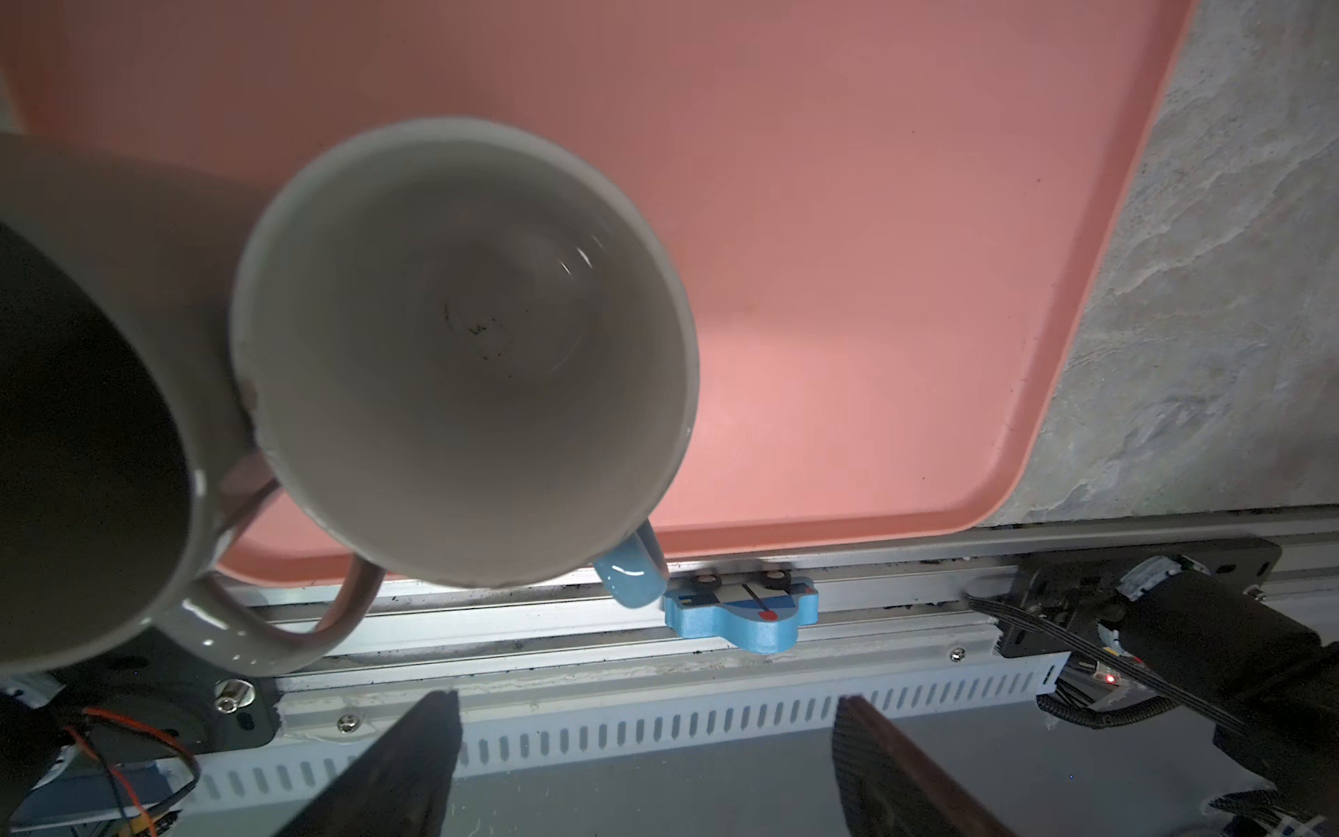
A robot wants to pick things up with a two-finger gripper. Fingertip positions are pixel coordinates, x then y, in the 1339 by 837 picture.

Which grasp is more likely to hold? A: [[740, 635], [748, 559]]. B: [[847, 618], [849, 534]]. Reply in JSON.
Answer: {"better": "A", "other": "misses"}

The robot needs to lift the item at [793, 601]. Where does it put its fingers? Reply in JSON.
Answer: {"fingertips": [[701, 654], [724, 550]]}

